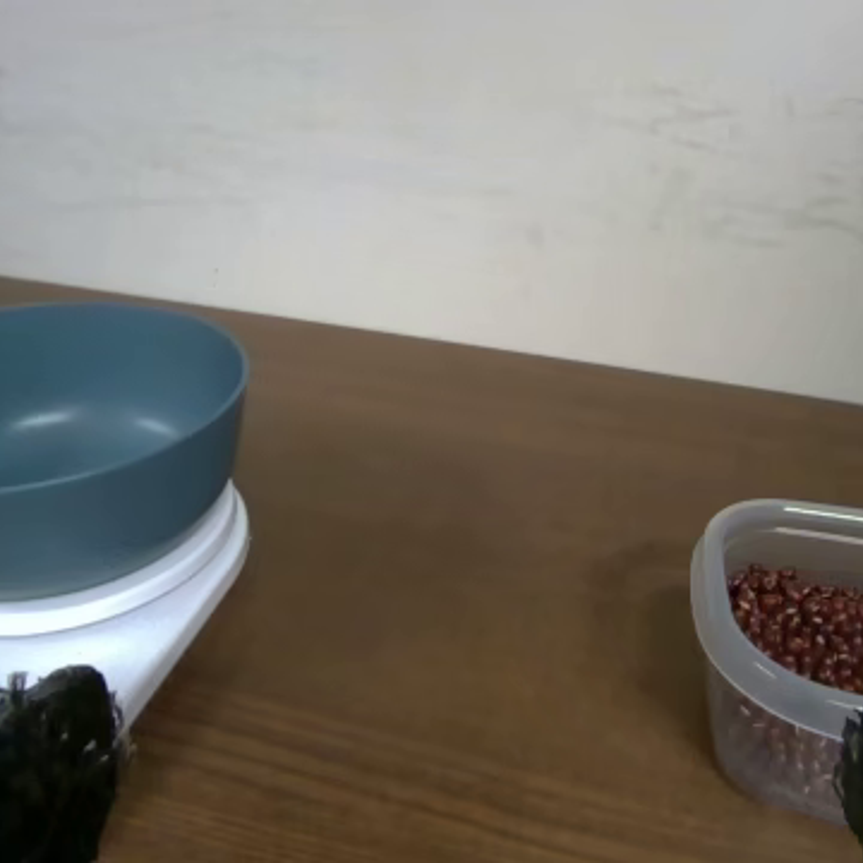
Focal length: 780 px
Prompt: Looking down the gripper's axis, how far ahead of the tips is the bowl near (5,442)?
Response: About 0.260 m

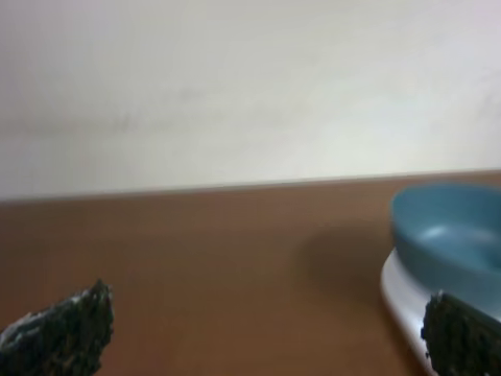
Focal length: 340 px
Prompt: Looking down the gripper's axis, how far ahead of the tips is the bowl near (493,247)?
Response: About 0.234 m

